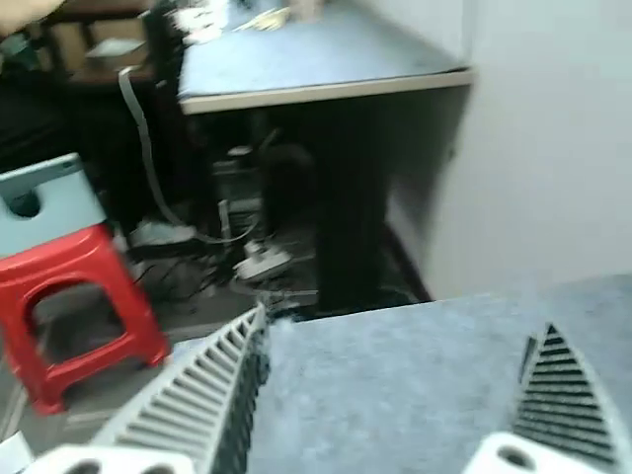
Input: How far would I have to move to get from the surface at column 448, row 81 to the surface at column 479, row 164 in a straight line? Reply in plain English.
Output: Approximately 0.167 m.
Input: Would you say the surface at column 448, row 81 lies more than 0.4 m from where the camera is? (Y/N)
Output: Y
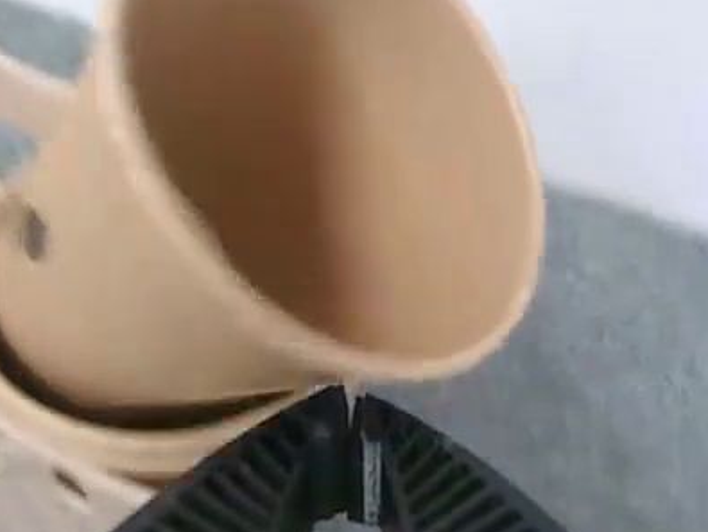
Input: How far would I have to move to get from the surface at column 664, row 36 to the surface at column 665, row 68 in a straight line? Reply in plain English.
Output: Approximately 0.018 m.
Input: Would you say the surface at column 228, row 506 lies more than 0.04 m from where the camera is? (Y/N)
Output: Y
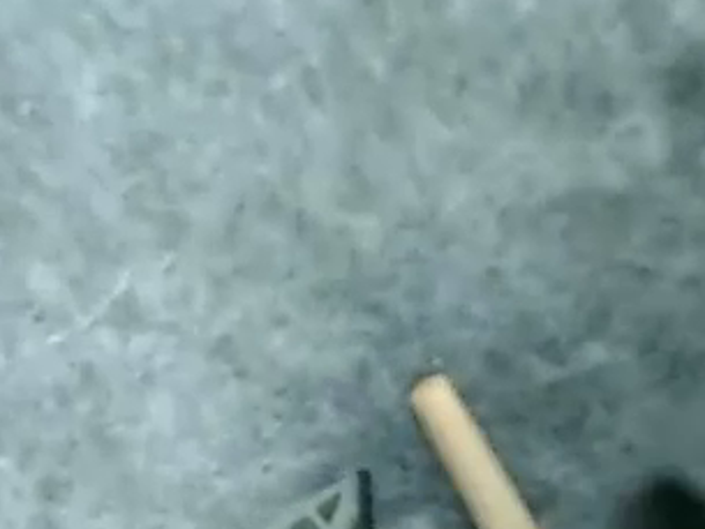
Input: How far would I have to move to get from the surface at column 273, row 77 to the surface at column 313, row 102 in a straight line? Reply in plain English.
Output: Approximately 0.005 m.
Input: Would you say the surface at column 671, row 24 lies more than 0.2 m from where the camera is? (Y/N)
Output: N
